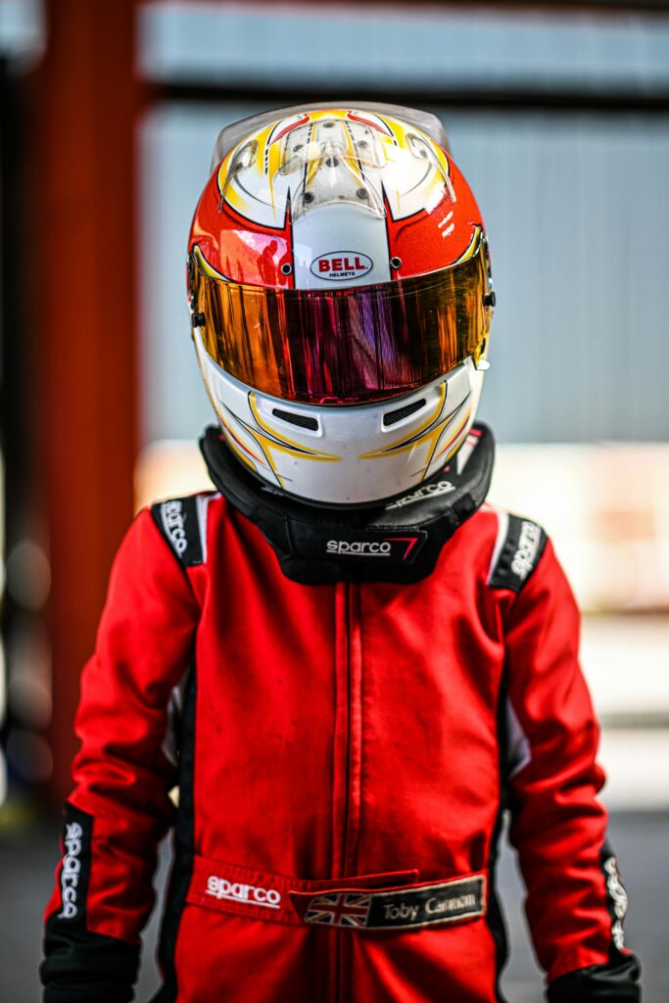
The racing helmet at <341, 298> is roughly 0.24 meters across.
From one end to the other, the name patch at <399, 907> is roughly 0.15 meters.
